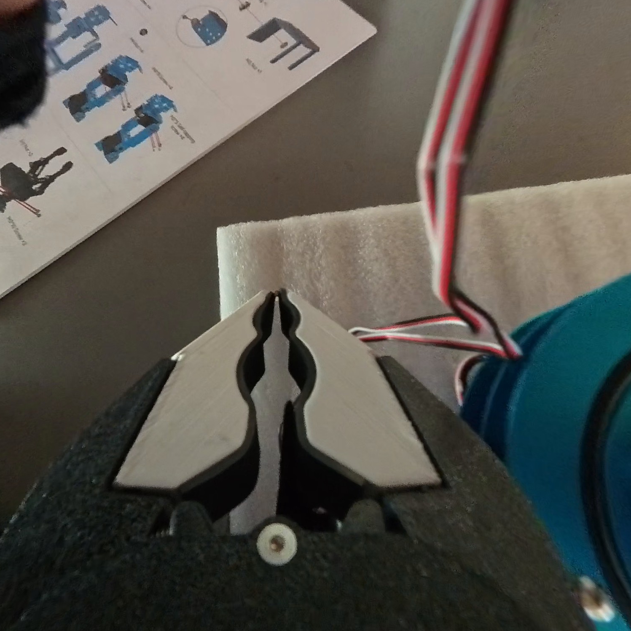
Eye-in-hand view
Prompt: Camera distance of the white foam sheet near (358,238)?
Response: 0.177 m.

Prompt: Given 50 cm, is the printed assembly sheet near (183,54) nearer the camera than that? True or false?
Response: True.

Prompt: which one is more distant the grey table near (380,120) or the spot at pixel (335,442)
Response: The grey table near (380,120).

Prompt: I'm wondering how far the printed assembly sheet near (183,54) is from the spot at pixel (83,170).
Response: 0.097 m.

